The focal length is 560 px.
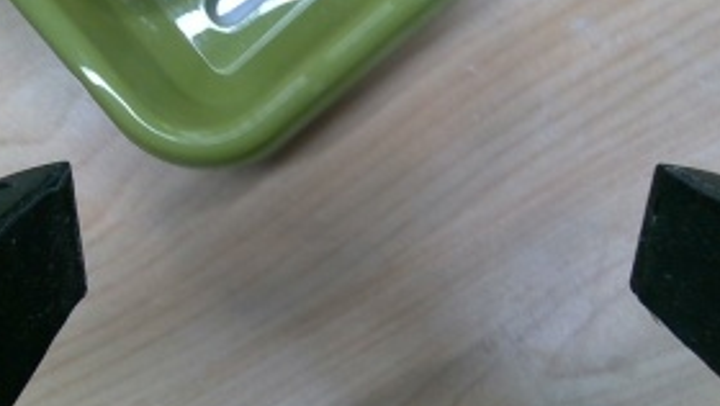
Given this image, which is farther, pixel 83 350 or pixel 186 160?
pixel 83 350

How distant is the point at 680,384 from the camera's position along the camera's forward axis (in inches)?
5.92

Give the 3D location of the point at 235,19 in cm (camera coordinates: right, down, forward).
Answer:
(-2.9, -4.3, 12.5)

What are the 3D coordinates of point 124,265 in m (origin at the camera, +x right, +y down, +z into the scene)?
(-0.061, 0.016, 0.141)

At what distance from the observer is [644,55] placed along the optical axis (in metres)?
0.14

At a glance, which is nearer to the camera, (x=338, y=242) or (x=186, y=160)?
(x=186, y=160)

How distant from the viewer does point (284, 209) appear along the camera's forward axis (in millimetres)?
139

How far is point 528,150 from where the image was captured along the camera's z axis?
13.8 cm

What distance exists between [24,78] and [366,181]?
0.09m

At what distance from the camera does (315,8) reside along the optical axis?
0.414ft

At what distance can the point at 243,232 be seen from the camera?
0.14 meters

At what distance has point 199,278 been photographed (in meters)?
0.14

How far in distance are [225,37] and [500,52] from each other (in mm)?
65

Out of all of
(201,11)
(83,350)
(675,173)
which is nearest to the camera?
(675,173)

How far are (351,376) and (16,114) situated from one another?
11.0 cm

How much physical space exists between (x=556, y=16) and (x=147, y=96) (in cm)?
9.4

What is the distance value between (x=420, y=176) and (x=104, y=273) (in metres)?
0.09

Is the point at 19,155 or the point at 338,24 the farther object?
the point at 19,155

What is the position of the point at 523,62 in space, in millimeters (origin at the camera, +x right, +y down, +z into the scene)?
(38, -33, 134)

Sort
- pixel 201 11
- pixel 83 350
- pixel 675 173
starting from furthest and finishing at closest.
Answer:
pixel 83 350
pixel 201 11
pixel 675 173

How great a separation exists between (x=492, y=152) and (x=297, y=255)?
0.05 m

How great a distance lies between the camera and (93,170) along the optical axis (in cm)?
13.6

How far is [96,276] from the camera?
141mm
